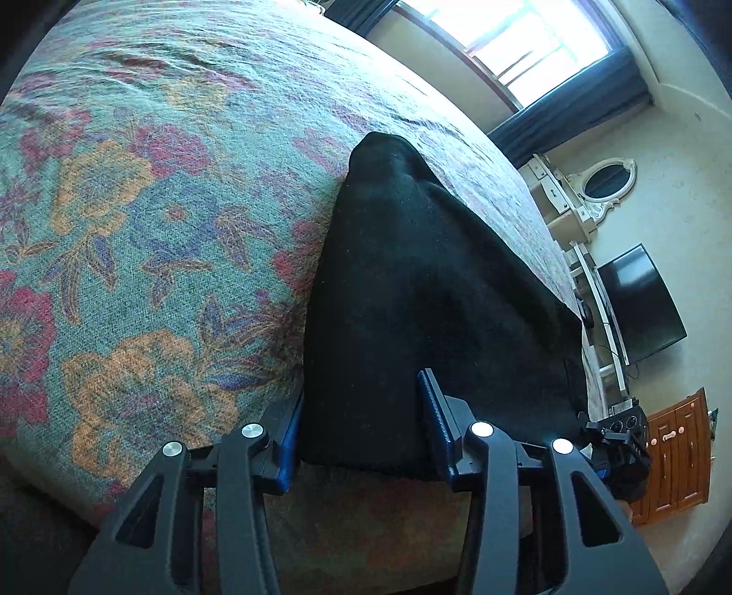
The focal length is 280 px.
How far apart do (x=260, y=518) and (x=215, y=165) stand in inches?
7.10

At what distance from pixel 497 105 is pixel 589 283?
2.12 m

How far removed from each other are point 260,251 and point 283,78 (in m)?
0.27

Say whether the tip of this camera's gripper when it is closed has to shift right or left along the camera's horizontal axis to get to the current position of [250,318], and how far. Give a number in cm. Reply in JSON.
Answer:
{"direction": "left", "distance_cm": 5.3}

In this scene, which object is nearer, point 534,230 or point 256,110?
point 256,110

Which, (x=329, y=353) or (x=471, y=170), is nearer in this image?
(x=329, y=353)

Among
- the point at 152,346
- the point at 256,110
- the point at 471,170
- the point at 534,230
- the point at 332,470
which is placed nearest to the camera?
the point at 152,346

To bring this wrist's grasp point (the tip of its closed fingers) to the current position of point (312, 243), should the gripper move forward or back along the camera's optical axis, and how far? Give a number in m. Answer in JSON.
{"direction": "forward", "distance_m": 0.033}

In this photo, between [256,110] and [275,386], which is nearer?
[275,386]

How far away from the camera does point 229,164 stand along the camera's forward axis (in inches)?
5.88

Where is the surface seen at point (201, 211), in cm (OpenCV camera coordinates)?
(-8.8, -5.0, 12.5)

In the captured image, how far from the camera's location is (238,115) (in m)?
0.17

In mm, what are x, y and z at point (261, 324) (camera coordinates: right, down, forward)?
(-48, 9, 123)

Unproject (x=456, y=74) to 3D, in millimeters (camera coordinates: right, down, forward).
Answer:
(928, -2369, 2027)

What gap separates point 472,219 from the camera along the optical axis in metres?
0.21

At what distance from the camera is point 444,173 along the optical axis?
396 millimetres

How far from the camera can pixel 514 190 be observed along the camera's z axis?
0.86m

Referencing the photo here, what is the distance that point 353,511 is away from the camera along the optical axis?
106mm

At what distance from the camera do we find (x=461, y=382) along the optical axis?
0.15m

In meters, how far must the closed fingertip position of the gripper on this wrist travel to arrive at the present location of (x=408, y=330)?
0.03

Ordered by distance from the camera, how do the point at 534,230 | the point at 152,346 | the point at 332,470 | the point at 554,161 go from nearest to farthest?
the point at 152,346 < the point at 332,470 < the point at 534,230 < the point at 554,161

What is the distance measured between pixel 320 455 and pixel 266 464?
0.03 m

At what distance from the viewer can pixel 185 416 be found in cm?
8.5

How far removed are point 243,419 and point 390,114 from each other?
0.47 metres

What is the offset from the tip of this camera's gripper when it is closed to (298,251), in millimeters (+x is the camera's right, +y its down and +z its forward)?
(-38, -65, 25)

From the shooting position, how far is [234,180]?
5.75 inches

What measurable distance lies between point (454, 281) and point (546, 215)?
267.4 centimetres
